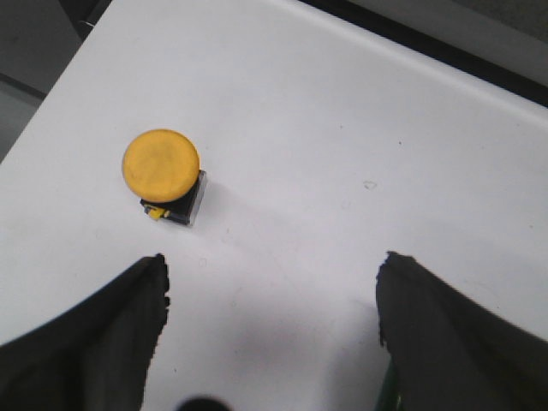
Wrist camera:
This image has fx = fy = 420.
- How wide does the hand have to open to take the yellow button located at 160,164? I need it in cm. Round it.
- 4 cm
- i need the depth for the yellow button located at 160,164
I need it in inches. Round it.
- 8 in
